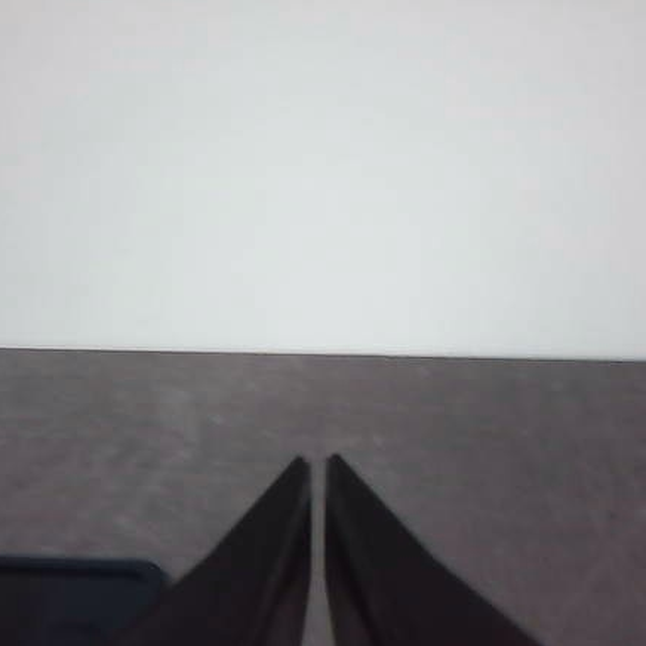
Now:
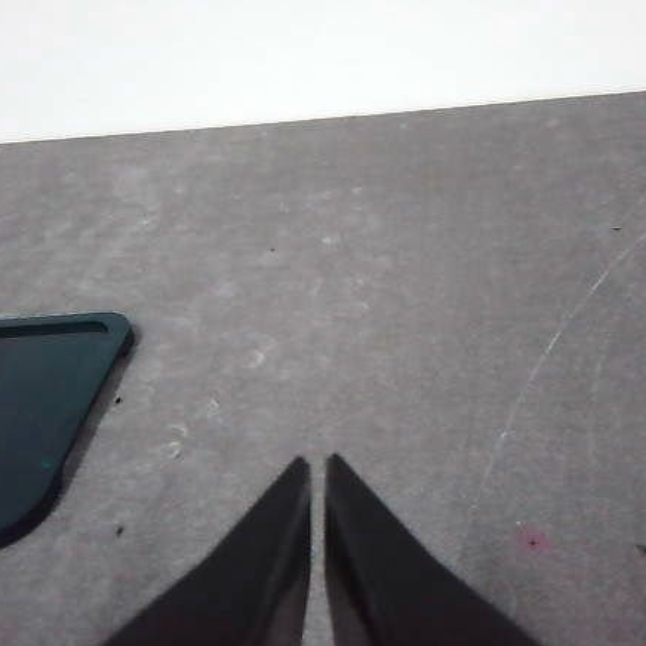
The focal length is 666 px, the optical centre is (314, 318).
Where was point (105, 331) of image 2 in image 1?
[141, 581]
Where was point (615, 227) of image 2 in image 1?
[610, 513]
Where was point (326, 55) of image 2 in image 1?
[357, 304]
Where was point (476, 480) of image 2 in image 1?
out of view
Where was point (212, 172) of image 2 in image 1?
[248, 404]
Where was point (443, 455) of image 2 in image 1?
out of view
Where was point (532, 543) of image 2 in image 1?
out of view
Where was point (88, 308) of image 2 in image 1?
[126, 549]
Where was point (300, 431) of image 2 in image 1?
out of view
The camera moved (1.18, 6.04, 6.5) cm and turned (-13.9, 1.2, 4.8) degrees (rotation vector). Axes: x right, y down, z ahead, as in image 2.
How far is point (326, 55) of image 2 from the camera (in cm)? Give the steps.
Same point in image 1: (357, 304)
Lens distortion: small
Corrected for the turn = (357, 304) rotated by (13.9, -1.2, -4.8) degrees = (336, 135)
Shift in y = 135 - 55 = 80 px
Pixels from centre = 135 - 318 = -183 px
Depth = (focal length · move down - pixels from centre · move ahead) / shift = (666 · 6.04 - (-183) · 6.5) / 80 = (4022.64 - (-1189.5)) / 80 = 5212.14 / 80 = 65.2 cm
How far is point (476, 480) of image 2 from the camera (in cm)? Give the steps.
Same point in image 1: out of view, so can't triangulate
Estimated depth ≈ 26.7 cm
